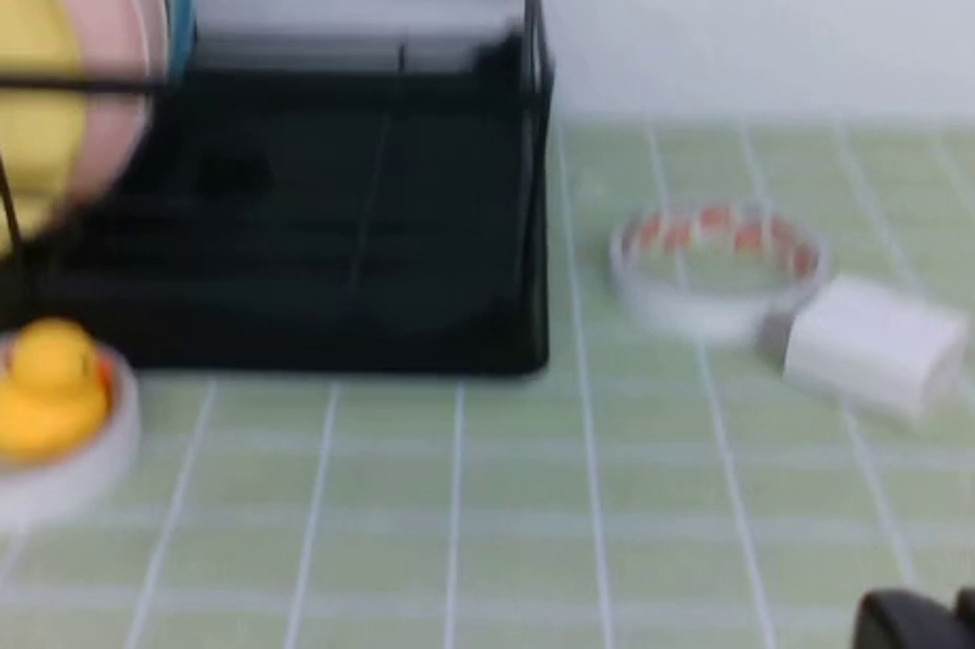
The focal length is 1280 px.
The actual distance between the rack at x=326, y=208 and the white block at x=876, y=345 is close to 25.2 centimetres.
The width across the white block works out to 6.6 centimetres.
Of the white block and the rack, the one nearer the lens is the white block.
